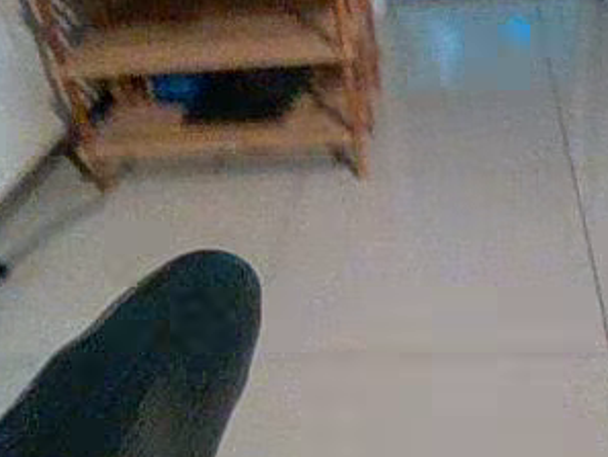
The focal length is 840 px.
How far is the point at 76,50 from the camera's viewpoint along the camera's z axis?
5.101 ft

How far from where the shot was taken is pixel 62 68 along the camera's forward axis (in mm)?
1522

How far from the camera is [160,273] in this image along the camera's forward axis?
99 mm

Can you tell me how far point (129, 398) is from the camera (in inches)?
2.89

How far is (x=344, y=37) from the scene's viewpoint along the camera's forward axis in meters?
1.422

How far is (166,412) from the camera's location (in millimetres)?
79

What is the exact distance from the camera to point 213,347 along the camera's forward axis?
0.299 feet

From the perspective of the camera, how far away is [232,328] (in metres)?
0.098

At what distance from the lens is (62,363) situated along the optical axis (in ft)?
0.262
